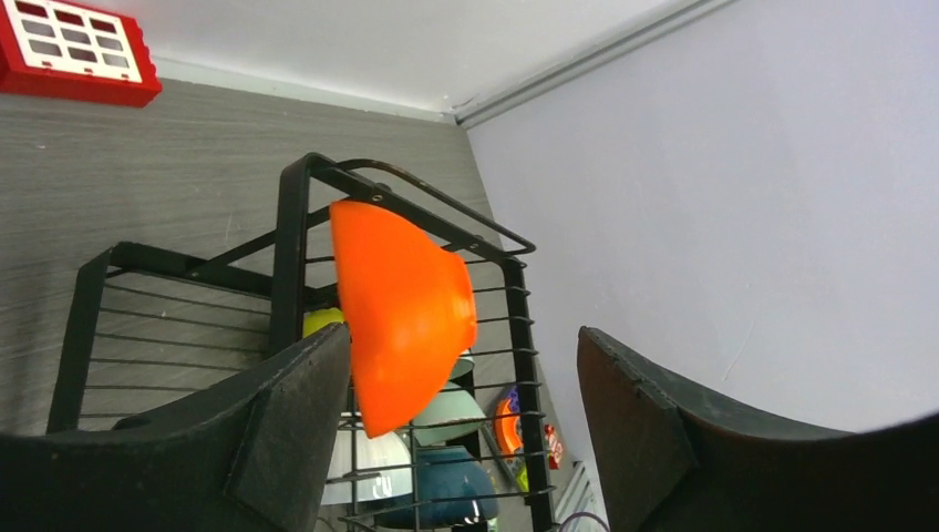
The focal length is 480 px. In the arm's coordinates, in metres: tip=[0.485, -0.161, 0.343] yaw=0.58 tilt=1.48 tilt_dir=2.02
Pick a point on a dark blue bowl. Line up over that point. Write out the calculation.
Dark blue bowl: at (447, 481)
Where the gripper would land: (64, 444)
Error right in the picture: about 0.274 m
Error up in the picture: about -0.003 m
Picture right, in the arm's axes = (cos(yaw), sin(yaw)) = (cos(0.58), sin(0.58)) = (0.836, 0.548)
Picture up, in the arm's axes = (-sin(yaw), cos(yaw)) = (-0.548, 0.836)
Move = error right * picture right + error up * picture up = 0.274 * (0.836, 0.548) + (-0.003) * (-0.548, 0.836) = (0.231, 0.148) m
Target = tip + move = (0.485, -0.161) + (0.231, 0.148) = (0.716, -0.013) m
Length of the move = sqrt(0.231^2 + 0.148^2) = 0.274 m
Lined up before moving (within 0.02 m)? 0.274 >= 0.02, so no
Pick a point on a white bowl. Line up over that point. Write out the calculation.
White bowl: at (382, 451)
Where the gripper would land: (64, 444)
Error right in the picture: about 0.177 m
Error up in the picture: about 0.009 m
Picture right, in the arm's axes = (cos(yaw), sin(yaw)) = (cos(0.58), sin(0.58)) = (0.836, 0.548)
Picture up, in the arm's axes = (-sin(yaw), cos(yaw)) = (-0.548, 0.836)
Move = error right * picture right + error up * picture up = 0.177 * (0.836, 0.548) + 0.009 * (-0.548, 0.836) = (0.143, 0.105) m
Target = tip + move = (0.485, -0.161) + (0.143, 0.105) = (0.628, -0.056) m
Length of the move = sqrt(0.143^2 + 0.105^2) = 0.177 m
Lined up before moving (within 0.02 m)? 0.177 >= 0.02, so no
